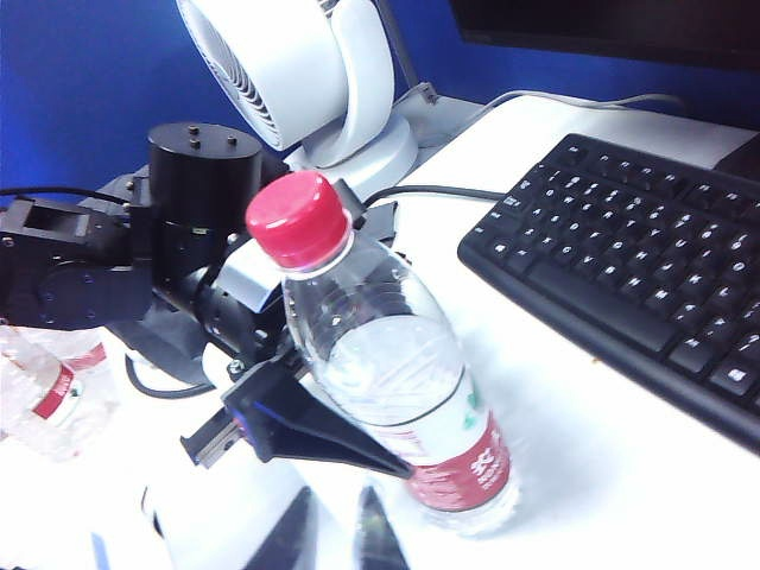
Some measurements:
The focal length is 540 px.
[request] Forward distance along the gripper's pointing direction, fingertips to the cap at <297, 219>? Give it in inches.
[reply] 3.5
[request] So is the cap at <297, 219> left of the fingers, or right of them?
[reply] left
